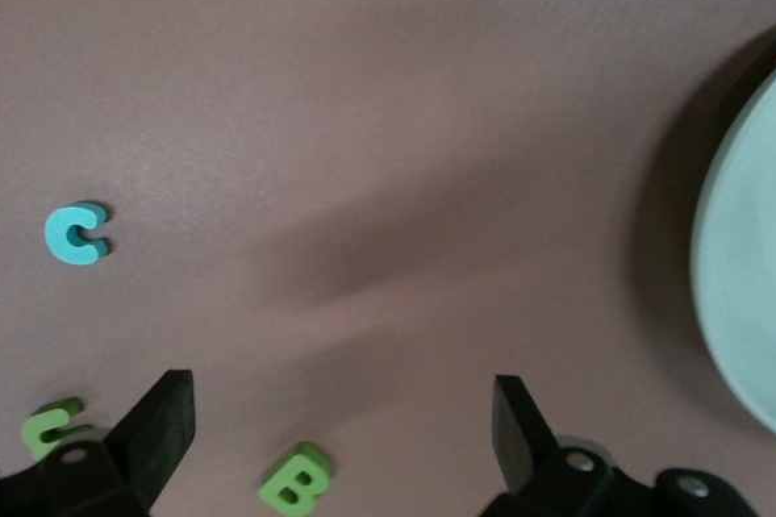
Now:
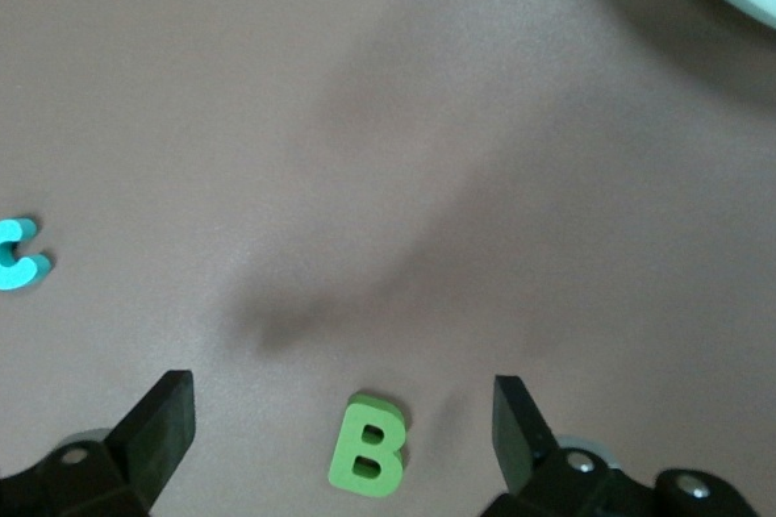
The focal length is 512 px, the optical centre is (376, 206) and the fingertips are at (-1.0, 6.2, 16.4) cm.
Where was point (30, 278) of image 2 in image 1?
[98, 257]
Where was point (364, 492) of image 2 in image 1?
[280, 510]
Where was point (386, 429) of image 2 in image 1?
[314, 478]
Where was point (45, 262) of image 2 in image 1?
[111, 244]
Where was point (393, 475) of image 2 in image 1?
[305, 507]
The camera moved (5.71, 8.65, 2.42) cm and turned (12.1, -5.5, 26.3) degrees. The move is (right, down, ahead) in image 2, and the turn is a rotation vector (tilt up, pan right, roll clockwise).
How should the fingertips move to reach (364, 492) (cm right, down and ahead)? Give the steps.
Match in image 1: (280, 510)
Lens distortion: small
Corrected for the turn = (280, 510) rotated by (-12.1, 5.5, -26.3) degrees = (513, 679)
Parallax in y = 679 - 492 = 187 px
Pixels from centre = 679 - 206 = 473 px
Depth = (focal length * move down - pixels from centre * move ahead) / parallax = (512 * 8.65 - 473 * 2.42) / 187 = (4428.8 - 1144.66) / 187 = 3284.14 / 187 = 17.6 cm
Right of the camera = (x - centre x) * depth / focal length = (364 - 376) * 17.6 / 512 = -0.4 cm
Down from the camera = (y - centre y) * depth / focal length = (492 - 206) * 17.6 / 512 = 9.8 cm
Offset = (right, down, depth) - fingertips = (-0.4, 9.8, 17.6) - (-1.0, 6.2, 16.4) = (0.6, 3.6, 1.2) cm
Would the fingertips close on that exact spot? no
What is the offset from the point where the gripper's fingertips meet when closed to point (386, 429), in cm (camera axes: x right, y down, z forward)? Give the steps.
Match in image 1: (314, 478)
Lens distortion: small
Corrected for the turn = (314, 478) rotated by (-12.1, 5.5, -26.3) degrees = (530, 622)
Parallax in y = 622 - 429 = 193 px
Pixels from centre = 622 - 206 = 416 px
Depth = (focal length * move down - pixels from centre * move ahead) / parallax = (512 * 8.65 - 416 * 2.42) / 193 = (4428.8 - 1006.72) / 193 = 3422.08 / 193 = 17.7 cm
Right of the camera = (x - centre x) * depth / focal length = (386 - 376) * 17.7 / 512 = 0.3 cm
Down from the camera = (y - centre y) * depth / focal length = (429 - 206) * 17.7 / 512 = 7.7 cm
Offset = (right, down, depth) - fingertips = (0.3, 7.7, 17.7) - (-1.0, 6.2, 16.4) = (1.3, 1.5, 1.3) cm
Would the fingertips close on that exact spot? maybe
